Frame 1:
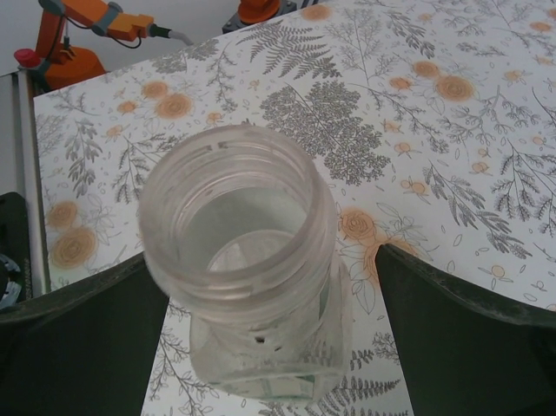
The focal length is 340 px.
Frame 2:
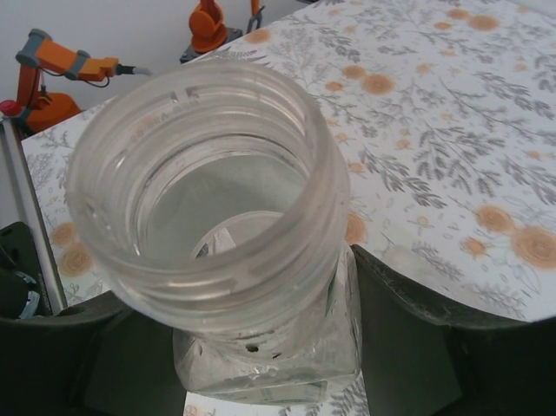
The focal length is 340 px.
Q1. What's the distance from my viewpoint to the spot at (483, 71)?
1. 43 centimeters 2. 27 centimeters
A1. 1

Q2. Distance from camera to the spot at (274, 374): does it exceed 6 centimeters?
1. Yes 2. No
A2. 1

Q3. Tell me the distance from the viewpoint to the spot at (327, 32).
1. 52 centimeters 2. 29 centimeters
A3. 1

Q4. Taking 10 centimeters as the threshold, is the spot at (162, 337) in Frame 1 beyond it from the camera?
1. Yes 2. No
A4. 1

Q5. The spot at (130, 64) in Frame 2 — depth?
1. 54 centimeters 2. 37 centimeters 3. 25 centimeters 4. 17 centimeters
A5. 1

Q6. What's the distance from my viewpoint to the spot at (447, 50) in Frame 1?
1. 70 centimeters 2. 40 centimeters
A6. 2

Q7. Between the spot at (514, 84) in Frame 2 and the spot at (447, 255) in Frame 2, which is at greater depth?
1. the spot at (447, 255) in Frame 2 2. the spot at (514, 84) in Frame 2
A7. 2

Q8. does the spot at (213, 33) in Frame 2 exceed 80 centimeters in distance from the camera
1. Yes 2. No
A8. 2

